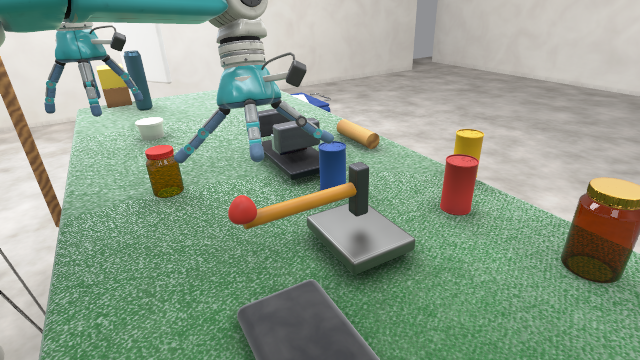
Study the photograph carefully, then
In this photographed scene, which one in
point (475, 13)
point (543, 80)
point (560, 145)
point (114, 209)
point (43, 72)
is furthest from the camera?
point (475, 13)

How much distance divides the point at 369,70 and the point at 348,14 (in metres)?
0.948

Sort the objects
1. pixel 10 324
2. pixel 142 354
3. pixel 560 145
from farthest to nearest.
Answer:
pixel 560 145 > pixel 10 324 > pixel 142 354

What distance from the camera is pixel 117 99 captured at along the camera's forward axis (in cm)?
178.2

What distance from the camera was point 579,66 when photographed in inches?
193.20

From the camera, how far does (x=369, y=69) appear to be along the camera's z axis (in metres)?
6.026

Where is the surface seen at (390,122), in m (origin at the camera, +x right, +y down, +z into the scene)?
(0.733, -0.598, 3.843)

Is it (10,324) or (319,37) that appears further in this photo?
(319,37)

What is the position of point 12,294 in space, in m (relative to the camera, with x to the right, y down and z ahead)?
(-1.436, 0.535, 1.725)

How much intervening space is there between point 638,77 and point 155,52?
5254mm

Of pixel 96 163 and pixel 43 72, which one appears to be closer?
pixel 96 163

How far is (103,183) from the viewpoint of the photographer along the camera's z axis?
3.383 ft

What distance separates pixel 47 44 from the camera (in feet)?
12.884

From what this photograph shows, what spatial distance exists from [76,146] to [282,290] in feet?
3.672

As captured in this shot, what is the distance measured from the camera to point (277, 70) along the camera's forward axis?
5273mm

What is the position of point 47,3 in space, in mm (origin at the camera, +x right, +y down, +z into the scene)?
(-234, -151, 317)

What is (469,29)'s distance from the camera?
20.450 feet

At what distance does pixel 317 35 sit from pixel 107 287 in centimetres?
525.5

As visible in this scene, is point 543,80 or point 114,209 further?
point 543,80

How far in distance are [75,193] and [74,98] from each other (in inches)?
157.93

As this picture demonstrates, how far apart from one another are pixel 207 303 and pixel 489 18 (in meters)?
6.602

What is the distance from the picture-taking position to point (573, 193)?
94.14 inches

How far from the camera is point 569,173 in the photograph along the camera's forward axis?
2.650 metres
